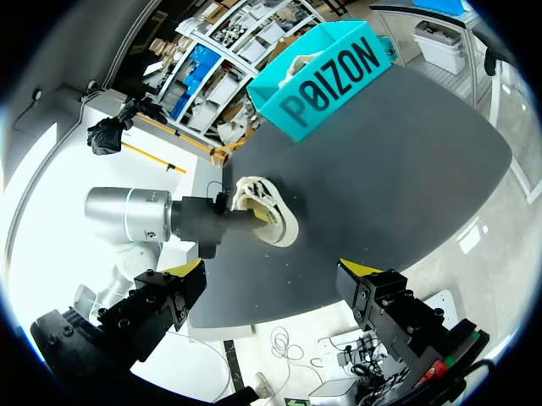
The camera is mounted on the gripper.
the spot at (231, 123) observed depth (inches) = 95.4
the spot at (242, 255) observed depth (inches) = 20.0
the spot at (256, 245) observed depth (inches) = 18.8
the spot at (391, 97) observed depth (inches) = 12.0
